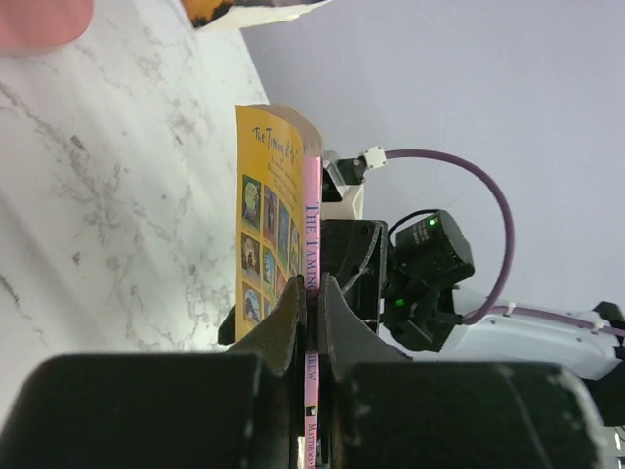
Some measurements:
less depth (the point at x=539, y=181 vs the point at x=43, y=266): The point at x=43, y=266.
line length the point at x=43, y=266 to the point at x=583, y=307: 878 mm.
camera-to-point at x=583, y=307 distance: 753 mm.
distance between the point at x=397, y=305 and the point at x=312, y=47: 504 mm.
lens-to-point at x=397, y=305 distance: 401 mm.
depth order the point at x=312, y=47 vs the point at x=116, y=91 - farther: The point at x=312, y=47.
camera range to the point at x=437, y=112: 673 mm.
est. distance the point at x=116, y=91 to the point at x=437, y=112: 512 mm.
